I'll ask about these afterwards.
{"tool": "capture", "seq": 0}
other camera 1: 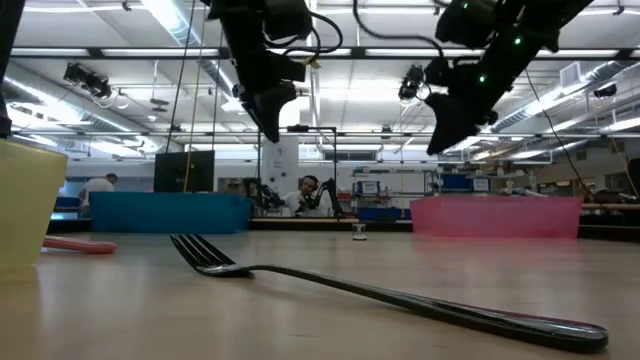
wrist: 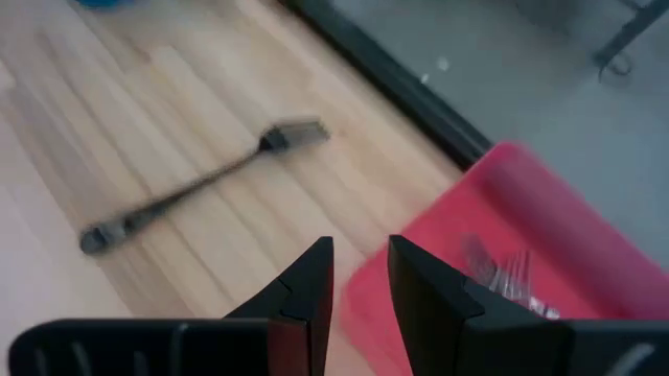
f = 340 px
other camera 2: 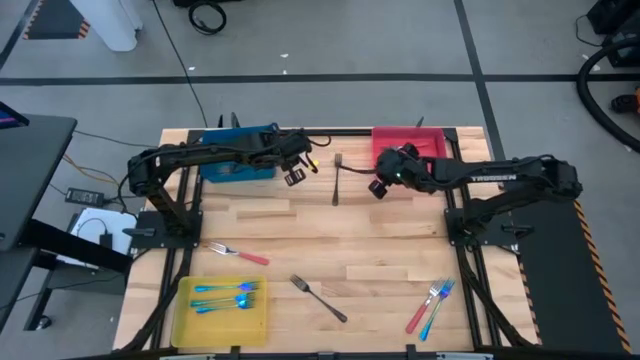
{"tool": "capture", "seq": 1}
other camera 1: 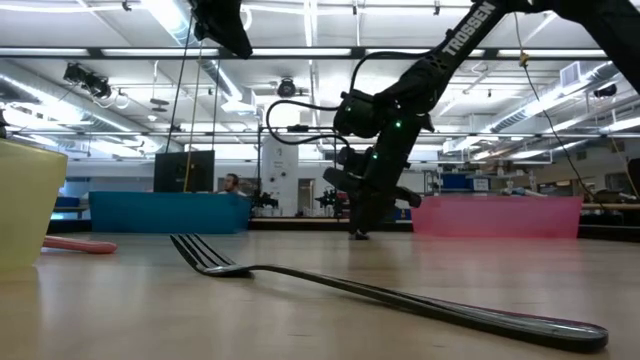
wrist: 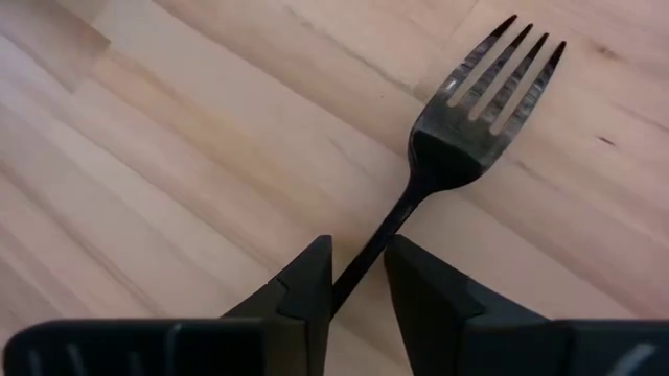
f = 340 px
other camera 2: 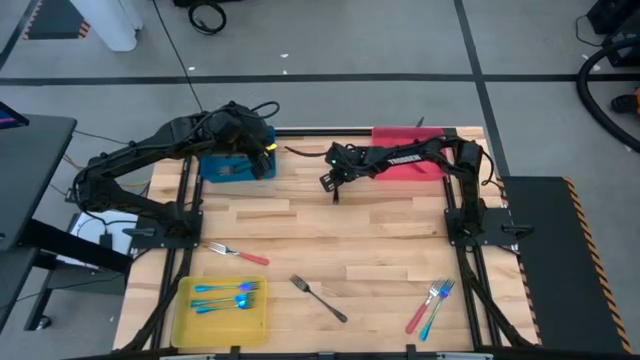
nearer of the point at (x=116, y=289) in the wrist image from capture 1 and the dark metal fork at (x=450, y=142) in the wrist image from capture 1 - the dark metal fork at (x=450, y=142) in the wrist image from capture 1
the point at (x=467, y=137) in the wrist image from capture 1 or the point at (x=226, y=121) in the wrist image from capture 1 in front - the point at (x=467, y=137) in the wrist image from capture 1
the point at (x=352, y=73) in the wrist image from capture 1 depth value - 11.4 centimetres
